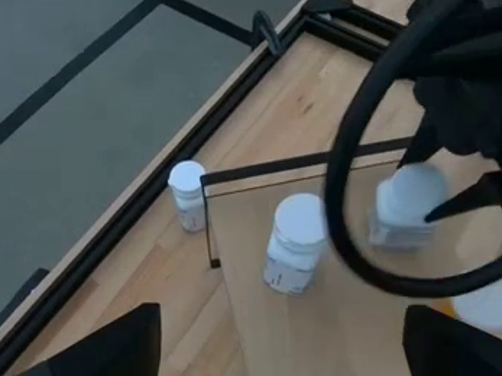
Suppose the white cap at pixel [488, 308] gets bumped rightward in the photo. Does that move it toward the centre?
a: no
b: yes
a
Would pulling the white bottle at pixel [298, 235] toward the white cap at pixel [488, 308] mean dragging it to the left in the image?
a: yes
b: no
b
Printing this photo line by line beginning at the top, would the white cap at pixel [488, 308] start printing earlier than the white bottle at pixel [298, 235]?
a: no
b: yes
a
